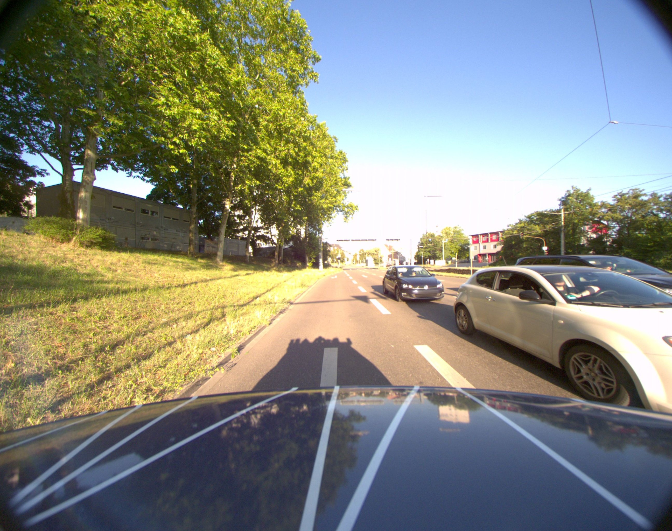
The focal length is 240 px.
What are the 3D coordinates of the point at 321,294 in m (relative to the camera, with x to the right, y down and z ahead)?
(-0.94, 1.49, 13.61)

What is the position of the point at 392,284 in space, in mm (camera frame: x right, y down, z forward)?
(2331, 695, 9906)

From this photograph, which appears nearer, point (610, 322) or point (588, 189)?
point (610, 322)

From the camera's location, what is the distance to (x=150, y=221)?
86.4 feet

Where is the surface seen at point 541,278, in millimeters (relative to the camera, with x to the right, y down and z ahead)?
(3104, 164, 3582)

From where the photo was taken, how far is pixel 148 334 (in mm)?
5165

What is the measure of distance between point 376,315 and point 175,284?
880cm

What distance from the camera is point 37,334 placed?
417 centimetres

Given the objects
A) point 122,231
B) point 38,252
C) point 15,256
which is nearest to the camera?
point 15,256

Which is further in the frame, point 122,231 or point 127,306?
point 122,231

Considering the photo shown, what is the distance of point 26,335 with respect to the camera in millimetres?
4111

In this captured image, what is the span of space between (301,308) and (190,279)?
6.38 meters

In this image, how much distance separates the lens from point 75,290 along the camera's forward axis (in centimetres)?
620

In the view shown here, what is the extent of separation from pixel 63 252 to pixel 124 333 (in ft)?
26.8

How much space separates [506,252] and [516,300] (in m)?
65.8

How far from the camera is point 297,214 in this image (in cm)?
2473

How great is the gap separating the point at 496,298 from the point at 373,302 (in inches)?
246

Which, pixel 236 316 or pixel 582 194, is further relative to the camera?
pixel 582 194

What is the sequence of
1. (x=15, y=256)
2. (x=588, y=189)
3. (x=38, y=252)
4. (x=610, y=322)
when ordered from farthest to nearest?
1. (x=588, y=189)
2. (x=38, y=252)
3. (x=15, y=256)
4. (x=610, y=322)

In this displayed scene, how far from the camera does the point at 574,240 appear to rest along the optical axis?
143ft

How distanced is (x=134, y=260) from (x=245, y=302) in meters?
6.92

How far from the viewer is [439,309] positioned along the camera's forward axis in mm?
8271

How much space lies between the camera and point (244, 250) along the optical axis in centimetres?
4104
